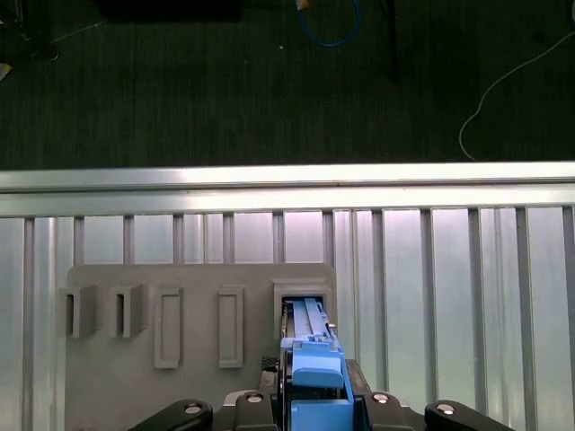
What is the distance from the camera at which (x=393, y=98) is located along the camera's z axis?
1136mm

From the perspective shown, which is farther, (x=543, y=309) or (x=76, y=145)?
(x=76, y=145)

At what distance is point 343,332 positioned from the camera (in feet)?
0.92

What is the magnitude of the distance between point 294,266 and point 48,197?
0.20 metres

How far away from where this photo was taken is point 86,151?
43.31 inches

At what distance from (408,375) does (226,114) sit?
992 mm

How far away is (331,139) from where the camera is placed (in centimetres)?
111.9

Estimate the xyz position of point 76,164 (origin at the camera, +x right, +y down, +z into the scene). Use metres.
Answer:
(-0.658, -0.172, 1.099)

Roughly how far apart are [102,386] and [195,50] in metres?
1.09

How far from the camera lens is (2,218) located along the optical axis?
280mm

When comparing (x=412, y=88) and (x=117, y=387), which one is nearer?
(x=117, y=387)

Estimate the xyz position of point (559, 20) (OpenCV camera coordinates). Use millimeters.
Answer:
(903, -665, 1171)

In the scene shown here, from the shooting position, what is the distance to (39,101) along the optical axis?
1.11m

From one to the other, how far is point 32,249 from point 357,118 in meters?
1.01

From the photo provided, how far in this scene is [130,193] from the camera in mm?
283

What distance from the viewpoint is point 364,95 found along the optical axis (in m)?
1.13

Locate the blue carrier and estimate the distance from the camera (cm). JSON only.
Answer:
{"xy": [312, 364], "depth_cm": 12.2}
